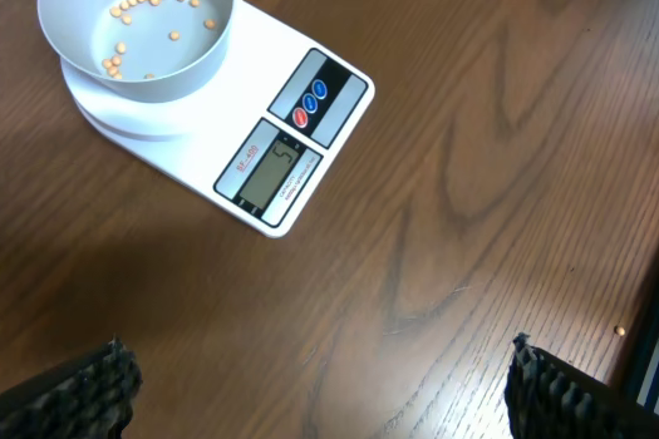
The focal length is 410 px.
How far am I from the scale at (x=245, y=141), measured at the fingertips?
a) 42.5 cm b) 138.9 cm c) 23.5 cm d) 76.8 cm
c) 23.5 cm
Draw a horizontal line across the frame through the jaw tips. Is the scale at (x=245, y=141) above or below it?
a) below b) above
b) above
